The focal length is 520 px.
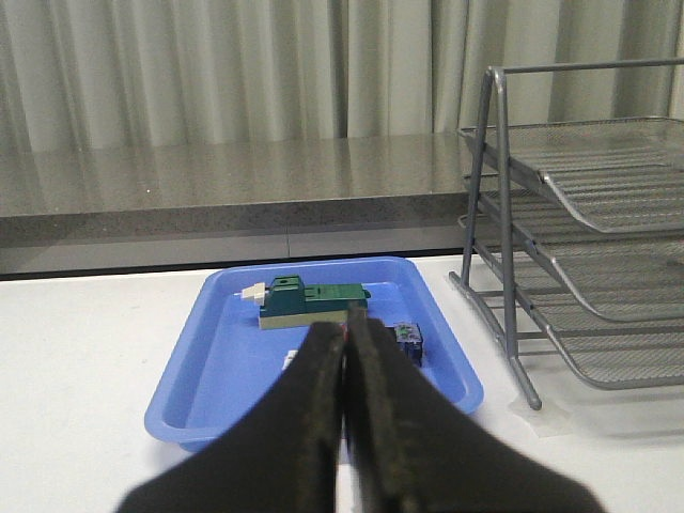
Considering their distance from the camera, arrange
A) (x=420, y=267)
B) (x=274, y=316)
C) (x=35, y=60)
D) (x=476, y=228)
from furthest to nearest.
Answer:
(x=35, y=60)
(x=420, y=267)
(x=476, y=228)
(x=274, y=316)

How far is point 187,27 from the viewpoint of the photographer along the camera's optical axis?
121.7cm

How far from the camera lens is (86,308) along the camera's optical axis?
66.0 centimetres

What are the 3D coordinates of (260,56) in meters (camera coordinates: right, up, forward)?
(-0.194, 0.416, 1.239)

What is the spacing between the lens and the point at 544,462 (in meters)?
0.380

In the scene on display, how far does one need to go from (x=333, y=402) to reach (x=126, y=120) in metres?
1.347

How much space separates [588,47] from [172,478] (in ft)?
4.794

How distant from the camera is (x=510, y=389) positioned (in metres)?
0.464

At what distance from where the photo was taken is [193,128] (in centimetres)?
130.3

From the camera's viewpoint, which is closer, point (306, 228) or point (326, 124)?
point (306, 228)

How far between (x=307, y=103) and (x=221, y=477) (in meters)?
1.280

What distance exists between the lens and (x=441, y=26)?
1.242 m

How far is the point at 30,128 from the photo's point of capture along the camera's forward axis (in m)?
1.236

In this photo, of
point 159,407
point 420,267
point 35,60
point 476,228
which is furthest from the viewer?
point 35,60

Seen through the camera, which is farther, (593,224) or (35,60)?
(35,60)

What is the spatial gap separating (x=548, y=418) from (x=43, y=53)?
1.296 m

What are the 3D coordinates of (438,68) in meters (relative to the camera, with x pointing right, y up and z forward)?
(0.233, 0.397, 1.276)

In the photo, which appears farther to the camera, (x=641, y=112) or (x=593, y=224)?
(x=641, y=112)

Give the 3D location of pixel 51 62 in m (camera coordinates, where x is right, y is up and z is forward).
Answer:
(-0.679, 0.397, 1.234)

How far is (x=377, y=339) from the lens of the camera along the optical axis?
0.108 metres

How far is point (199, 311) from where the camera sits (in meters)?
0.571

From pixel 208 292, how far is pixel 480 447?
1.880ft

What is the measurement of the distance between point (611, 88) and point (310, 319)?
109.0 centimetres
